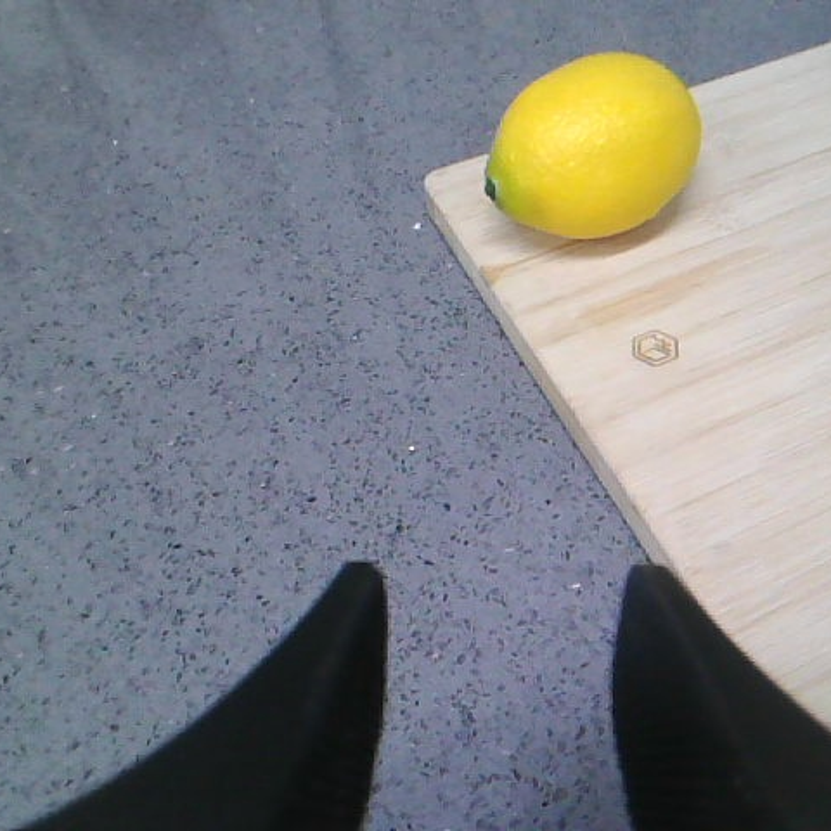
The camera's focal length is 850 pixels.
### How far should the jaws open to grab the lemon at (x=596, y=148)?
It's about 7.3 cm across.

